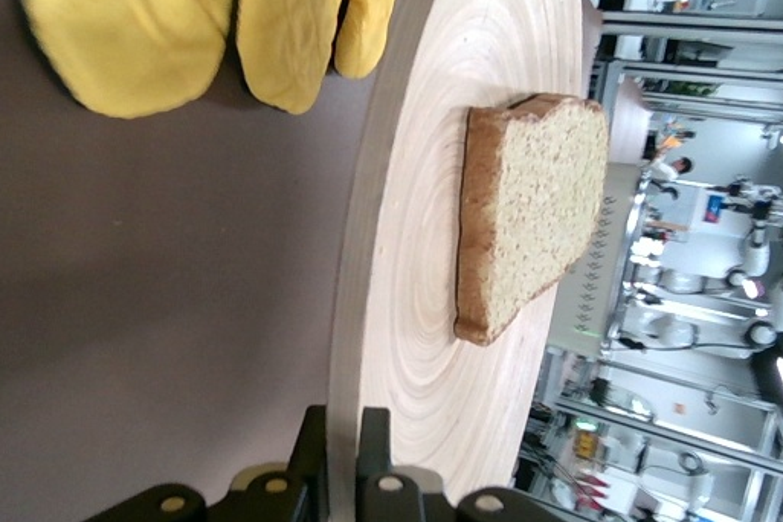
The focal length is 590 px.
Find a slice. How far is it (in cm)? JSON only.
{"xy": [536, 153], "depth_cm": 25.9}
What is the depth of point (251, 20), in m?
0.257
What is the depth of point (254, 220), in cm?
32.7
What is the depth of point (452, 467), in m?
0.280
